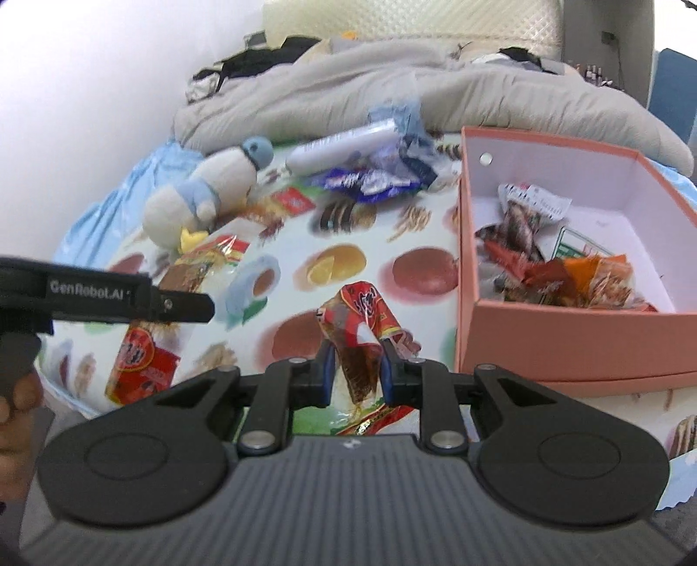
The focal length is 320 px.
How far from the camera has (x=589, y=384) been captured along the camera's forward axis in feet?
0.692

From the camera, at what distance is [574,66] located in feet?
4.388

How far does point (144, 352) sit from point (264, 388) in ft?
0.432

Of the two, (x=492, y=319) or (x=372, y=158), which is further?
(x=372, y=158)

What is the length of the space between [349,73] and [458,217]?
1.836 ft

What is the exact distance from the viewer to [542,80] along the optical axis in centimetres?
67.8

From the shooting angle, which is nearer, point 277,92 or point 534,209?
point 534,209

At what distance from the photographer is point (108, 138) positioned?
1.139 meters

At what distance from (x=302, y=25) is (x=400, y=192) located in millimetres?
1741

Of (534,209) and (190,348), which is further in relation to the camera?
(534,209)

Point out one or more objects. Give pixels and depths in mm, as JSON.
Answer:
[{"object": "pink cardboard box", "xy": [566, 340], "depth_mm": 182}, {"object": "small red wrapped snack", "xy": [359, 331], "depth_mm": 135}]

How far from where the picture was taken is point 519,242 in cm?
35.2

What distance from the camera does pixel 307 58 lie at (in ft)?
3.522

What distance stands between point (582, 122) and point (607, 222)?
34.8 cm

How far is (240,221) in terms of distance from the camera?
517 mm

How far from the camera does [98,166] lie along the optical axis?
1.118 m

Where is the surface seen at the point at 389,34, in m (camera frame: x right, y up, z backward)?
(0.200, 1.363, -1.511)

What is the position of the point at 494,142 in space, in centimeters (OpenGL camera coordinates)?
(20.7, 18.8, -42.1)
